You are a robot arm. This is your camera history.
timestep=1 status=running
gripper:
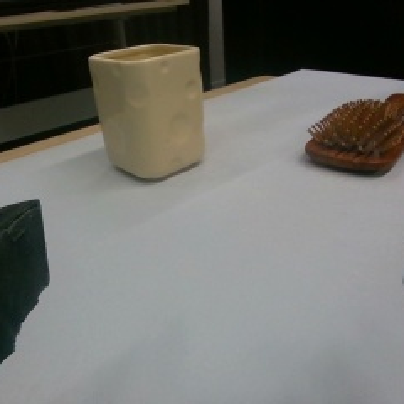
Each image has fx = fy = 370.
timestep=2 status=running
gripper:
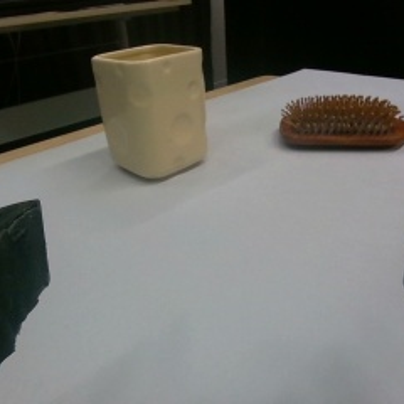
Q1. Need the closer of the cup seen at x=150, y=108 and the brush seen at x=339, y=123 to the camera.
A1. cup

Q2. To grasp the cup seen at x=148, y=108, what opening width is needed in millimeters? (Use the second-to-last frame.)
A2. 99

